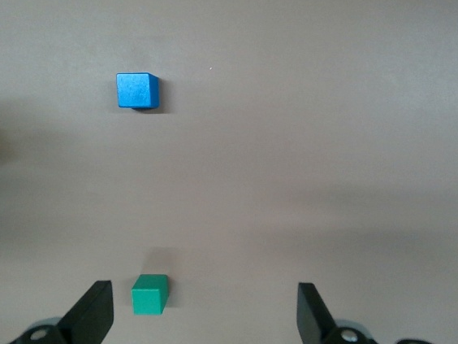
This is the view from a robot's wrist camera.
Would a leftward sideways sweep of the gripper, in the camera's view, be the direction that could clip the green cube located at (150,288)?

yes

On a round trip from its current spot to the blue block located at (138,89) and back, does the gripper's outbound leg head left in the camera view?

yes

